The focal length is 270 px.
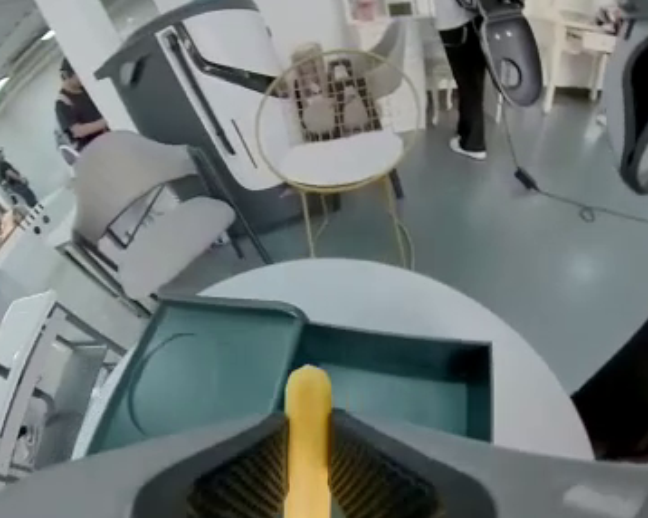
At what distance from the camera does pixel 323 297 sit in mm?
286

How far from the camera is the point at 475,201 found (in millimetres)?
1317

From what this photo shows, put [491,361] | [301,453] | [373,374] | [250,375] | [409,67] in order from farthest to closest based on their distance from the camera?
[409,67] > [373,374] > [250,375] > [491,361] > [301,453]

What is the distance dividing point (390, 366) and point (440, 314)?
7.3 cm

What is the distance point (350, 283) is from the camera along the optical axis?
11.39 inches

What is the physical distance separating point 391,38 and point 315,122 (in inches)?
19.21

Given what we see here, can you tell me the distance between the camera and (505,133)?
1.665m

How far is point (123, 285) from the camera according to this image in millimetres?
749

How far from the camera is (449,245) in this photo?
1183 mm

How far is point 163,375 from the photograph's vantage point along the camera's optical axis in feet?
0.599

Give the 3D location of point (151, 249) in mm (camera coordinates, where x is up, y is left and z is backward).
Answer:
(41, 599, -848)

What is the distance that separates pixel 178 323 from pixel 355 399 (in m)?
0.163

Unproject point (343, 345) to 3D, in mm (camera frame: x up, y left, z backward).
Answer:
(-65, -15, -200)

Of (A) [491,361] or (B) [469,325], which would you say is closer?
(A) [491,361]

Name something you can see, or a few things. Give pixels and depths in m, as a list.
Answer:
- yellow-handled screwdriver (304, 470): 0.099 m
- open teal box (417, 370): 0.200 m
- round white table (509, 337): 0.206 m

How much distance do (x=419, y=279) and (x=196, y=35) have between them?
116.1 centimetres

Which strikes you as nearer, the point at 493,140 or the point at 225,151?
the point at 225,151

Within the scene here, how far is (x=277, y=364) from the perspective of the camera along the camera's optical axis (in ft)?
0.563
